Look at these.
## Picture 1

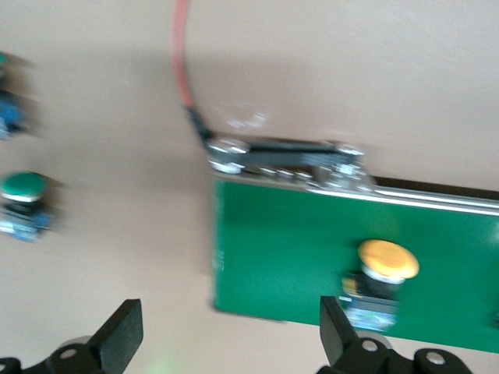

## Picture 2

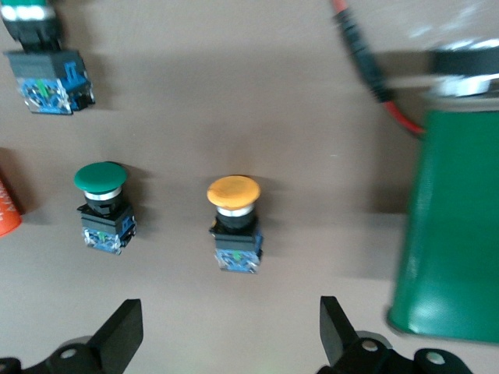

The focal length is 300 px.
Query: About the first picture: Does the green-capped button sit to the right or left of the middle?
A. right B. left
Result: B
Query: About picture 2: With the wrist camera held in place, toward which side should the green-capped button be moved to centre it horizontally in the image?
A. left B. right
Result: B
